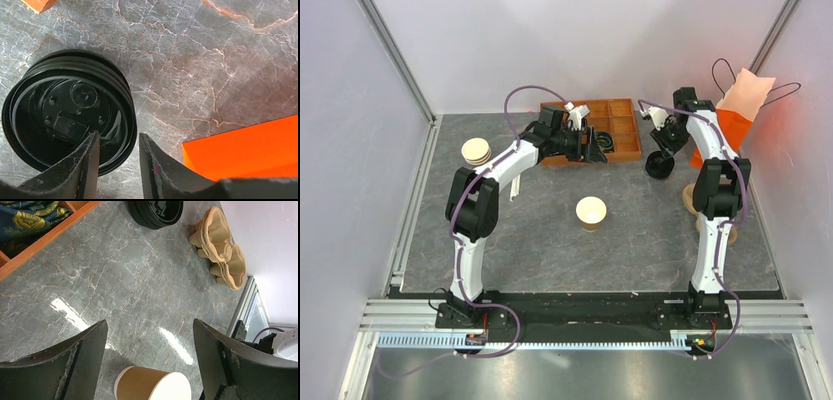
[request] how far left or right do the fingers have to go to be in line with the orange paper bag located at (251,147)
[reply] 12.4 centimetres right
[request] Estimate the camera's range to the orange paper bag located at (251,147).
[reply] 21.2 centimetres
